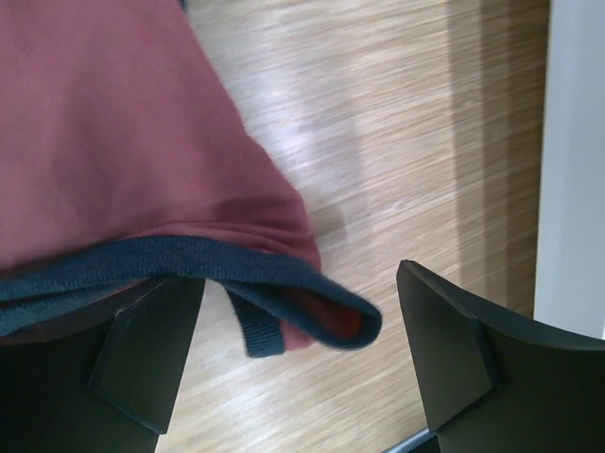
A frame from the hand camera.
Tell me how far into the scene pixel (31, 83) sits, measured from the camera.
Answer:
11.1 cm
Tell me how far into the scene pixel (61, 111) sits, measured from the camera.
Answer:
11.7 cm
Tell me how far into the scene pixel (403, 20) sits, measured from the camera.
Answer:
15.0 cm
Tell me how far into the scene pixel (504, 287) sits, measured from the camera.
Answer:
23.7 cm
